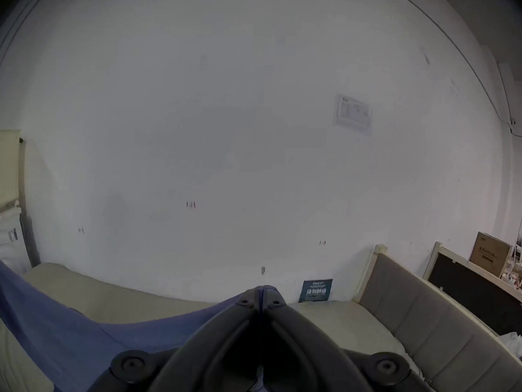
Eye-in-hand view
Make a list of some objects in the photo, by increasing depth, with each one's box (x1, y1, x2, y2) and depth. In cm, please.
- cream fabric panel: [289, 301, 421, 376], 68.8 cm
- teal sign: [299, 279, 332, 303], 90.7 cm

